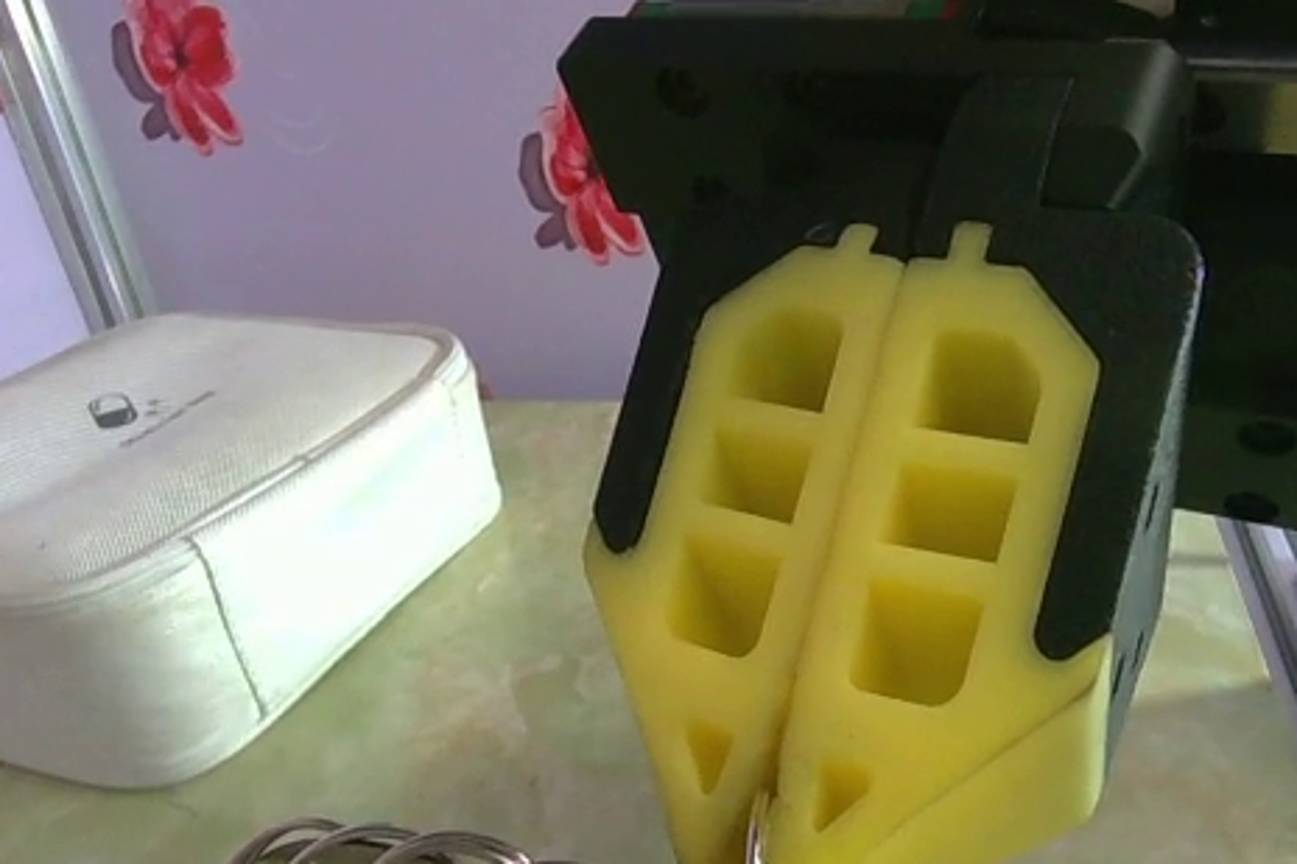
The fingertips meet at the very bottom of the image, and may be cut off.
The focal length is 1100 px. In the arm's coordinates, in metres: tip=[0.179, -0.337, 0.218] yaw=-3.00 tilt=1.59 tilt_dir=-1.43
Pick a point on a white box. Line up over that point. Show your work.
White box: at (116, 555)
Spot straight below the gripper: (747, 857)
Offset right in the picture ≈ -0.236 m
Offset up in the picture ≈ 0.260 m
Picture right, in the arm's axes = (cos(yaw), sin(yaw)) = (cos(-3.00), sin(-3.00)) = (-0.990, -0.141)
Picture up, in the arm's axes = (-sin(yaw), cos(yaw)) = (0.141, -0.990)
Move = offset right × picture right + offset up × picture up = -0.236 × (-0.990, -0.141) + 0.260 × (0.141, -0.990) = (0.270, -0.224) m
New position = tip + move = (0.179, -0.337) + (0.270, -0.224) = (0.449, -0.561) m
Distance to move = √(0.270² + (-0.224)²) = 0.351 m
Lined up before the move (within 0.02 m)? 0.351 ≥ 0.02, so no
